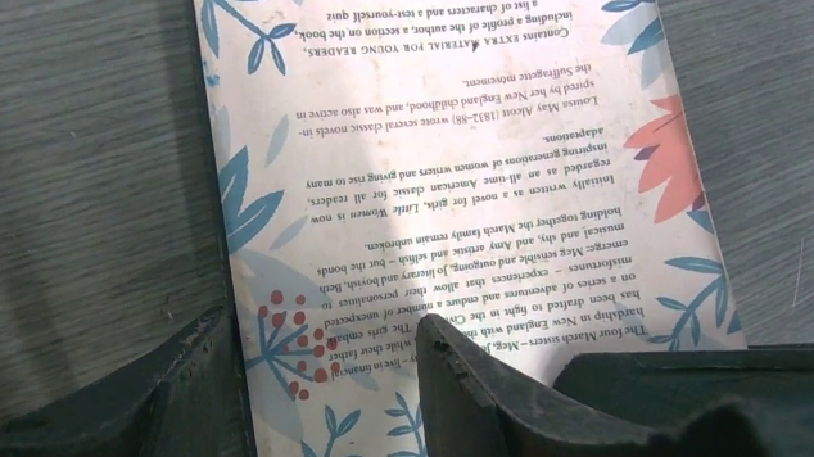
The arm's lateral step to align the jaws with the floral book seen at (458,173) is 37 mm to the right.
Depth-wise, along the approach, the floral book lies in front of the fingers by 33 mm.
